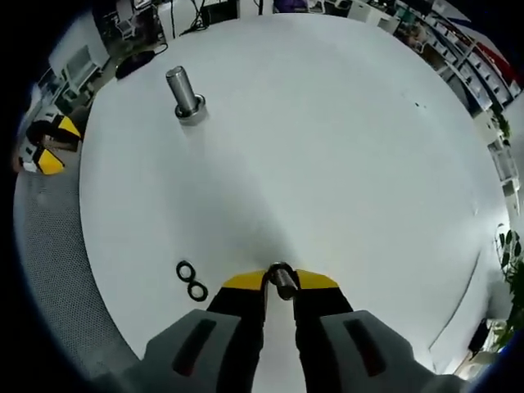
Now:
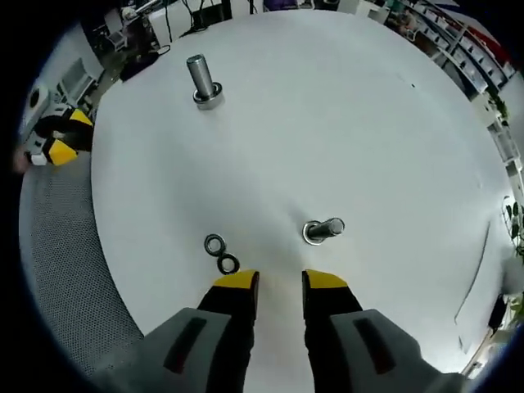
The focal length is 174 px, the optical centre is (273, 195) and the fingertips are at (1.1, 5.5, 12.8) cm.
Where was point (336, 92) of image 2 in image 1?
[333, 109]
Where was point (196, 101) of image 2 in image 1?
[177, 116]
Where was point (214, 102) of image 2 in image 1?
[197, 117]
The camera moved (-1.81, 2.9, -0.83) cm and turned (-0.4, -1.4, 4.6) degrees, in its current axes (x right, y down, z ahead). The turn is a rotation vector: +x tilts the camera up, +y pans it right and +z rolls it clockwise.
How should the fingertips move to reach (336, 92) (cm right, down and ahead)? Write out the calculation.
Match in image 1: (333, 109)
Lens distortion: too large to triangulate
Depth by eye ~ 18.8 cm
Right of the camera ~ 8.2 cm
Down from the camera ~ -13.5 cm
Offset = (right, down, depth) - fingertips = (8.2, -13.5, 18.8) - (1.1, 5.5, 12.8) = (7.1, -19.0, 6.0) cm
Between the fingers? no
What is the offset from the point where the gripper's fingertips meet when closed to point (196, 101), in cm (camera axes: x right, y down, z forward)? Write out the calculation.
Match in image 1: (177, 116)
Lens distortion: too large to triangulate
Depth by eye ~ 16.5 cm
Right of the camera ~ -9.0 cm
Down from the camera ~ -10.9 cm
Offset = (right, down, depth) - fingertips = (-9.0, -10.9, 16.5) - (1.1, 5.5, 12.8) = (-10.1, -16.4, 3.7) cm
Between the fingers? no
